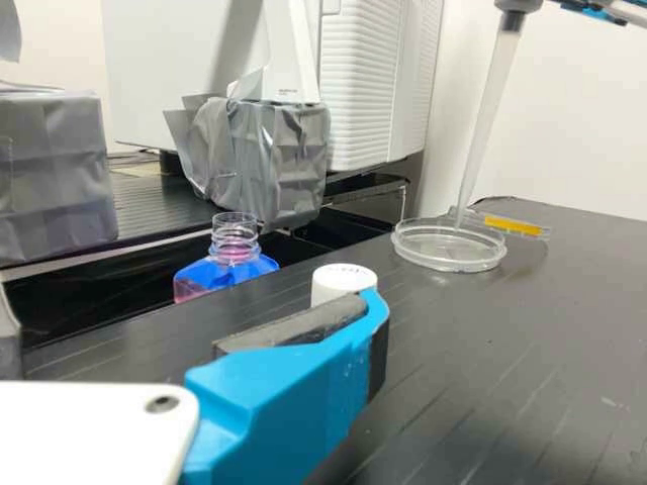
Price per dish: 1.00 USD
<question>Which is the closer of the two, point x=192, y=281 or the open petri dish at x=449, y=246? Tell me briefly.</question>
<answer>Point x=192, y=281, I think.</answer>
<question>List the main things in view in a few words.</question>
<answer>bottle, white cap, petri dish, pipette, gripper</answer>
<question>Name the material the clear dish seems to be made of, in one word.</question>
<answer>plastic</answer>
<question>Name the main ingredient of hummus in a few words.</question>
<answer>chickpeas</answer>
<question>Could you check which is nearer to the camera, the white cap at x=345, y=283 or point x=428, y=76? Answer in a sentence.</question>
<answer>The closer one is the white cap at x=345, y=283.</answer>
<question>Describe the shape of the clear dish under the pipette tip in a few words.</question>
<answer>round and shallow</answer>
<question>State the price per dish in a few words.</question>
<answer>1.00 USD</answer>
